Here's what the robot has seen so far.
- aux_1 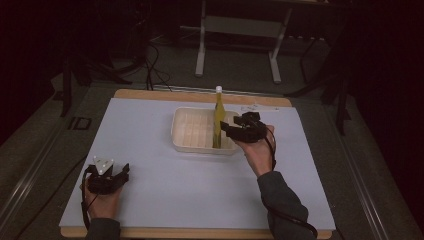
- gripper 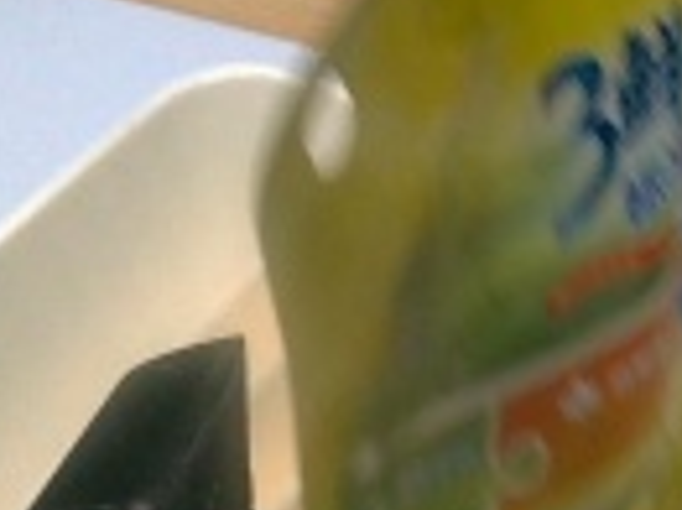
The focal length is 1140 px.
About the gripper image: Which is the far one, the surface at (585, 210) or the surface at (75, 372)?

The surface at (75, 372), by depth.

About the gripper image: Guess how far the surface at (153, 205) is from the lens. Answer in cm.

30.8 cm or so.

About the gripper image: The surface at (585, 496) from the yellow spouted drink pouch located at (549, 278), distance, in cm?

That's roughly 4.4 cm.

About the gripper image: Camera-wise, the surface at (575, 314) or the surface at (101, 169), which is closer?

The closer one is the surface at (575, 314).

